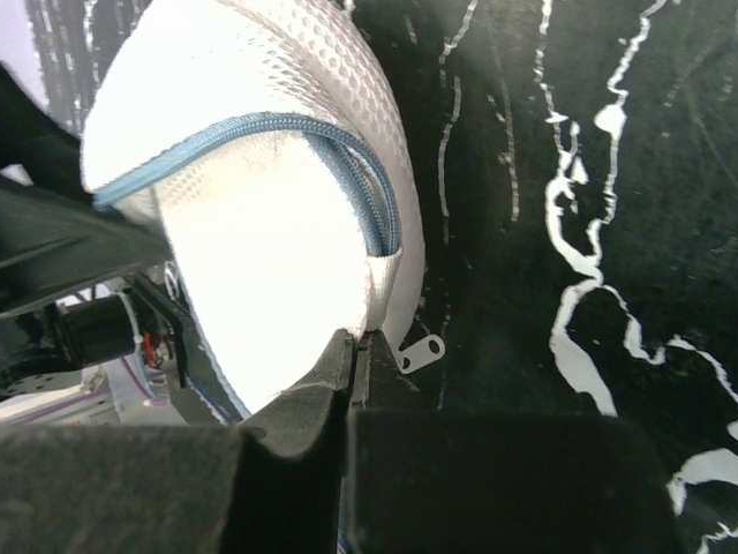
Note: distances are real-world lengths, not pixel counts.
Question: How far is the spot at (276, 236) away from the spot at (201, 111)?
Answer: 1.8 inches

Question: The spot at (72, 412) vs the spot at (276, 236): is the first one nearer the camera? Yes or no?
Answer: No

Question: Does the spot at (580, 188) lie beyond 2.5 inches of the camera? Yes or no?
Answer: Yes

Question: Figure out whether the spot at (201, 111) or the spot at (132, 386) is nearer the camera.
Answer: The spot at (201, 111)

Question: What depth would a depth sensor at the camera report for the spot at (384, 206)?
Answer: 5.5 inches

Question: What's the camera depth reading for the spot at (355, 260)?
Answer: 5.8 inches

